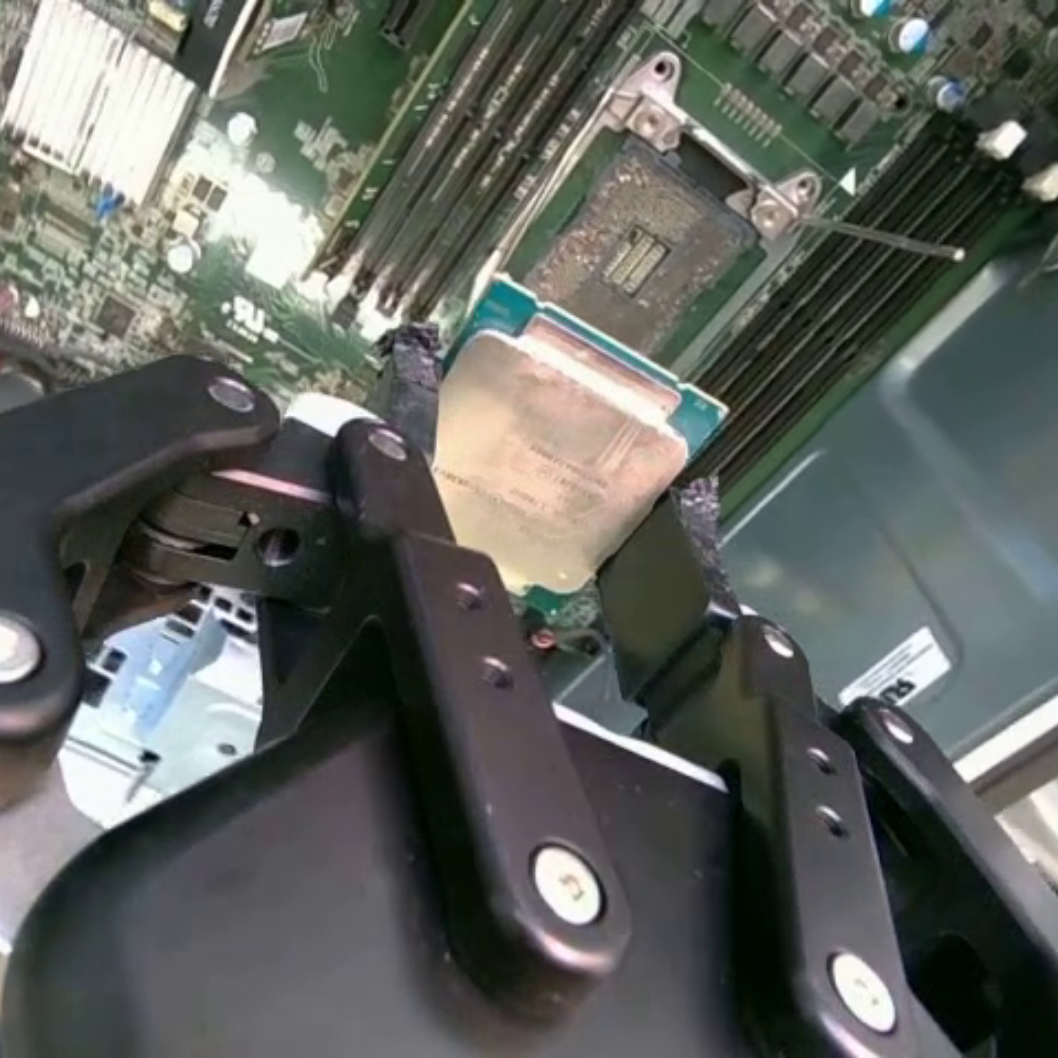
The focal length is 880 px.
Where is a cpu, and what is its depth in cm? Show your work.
Location: (552, 441)
Edge pixels: (439, 390), (647, 514)
Span in the image = sqrt((647 - 439)**2 + (514 - 390)**2) = 242 px
True span ~ 4.2 cm
Depth = focal length * true span / span in the image = 880 * 4.2 / 242 = 15.3 cm
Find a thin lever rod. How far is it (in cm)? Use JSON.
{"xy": [895, 239], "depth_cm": 26.6}
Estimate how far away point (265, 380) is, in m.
0.305
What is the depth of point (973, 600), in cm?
21.6
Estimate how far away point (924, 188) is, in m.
0.257
